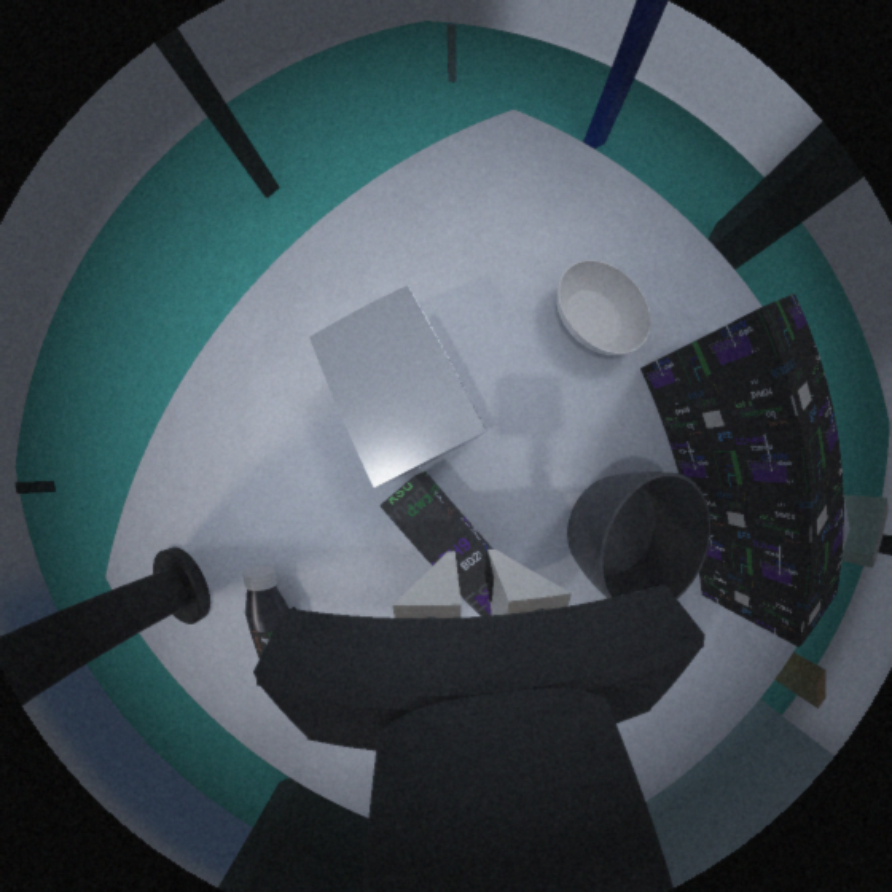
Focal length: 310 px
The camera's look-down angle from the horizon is 87 degrees.
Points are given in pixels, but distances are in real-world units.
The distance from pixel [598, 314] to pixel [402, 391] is 7.7 inches.
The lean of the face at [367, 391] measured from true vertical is 90 degrees.
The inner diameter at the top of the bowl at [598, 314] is 3.4 inches.
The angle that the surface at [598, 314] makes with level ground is 0 degrees.
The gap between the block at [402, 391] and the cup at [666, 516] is 3.6 inches.
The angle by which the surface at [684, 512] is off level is 87 degrees.
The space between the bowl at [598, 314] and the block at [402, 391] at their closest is 4.0 inches.
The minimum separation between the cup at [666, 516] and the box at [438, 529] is 1.9 inches.
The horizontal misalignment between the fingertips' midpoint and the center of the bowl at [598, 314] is 8.4 inches.
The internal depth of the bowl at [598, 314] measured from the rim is 1.1 inches.
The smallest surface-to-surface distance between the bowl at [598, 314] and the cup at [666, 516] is 3.7 inches.
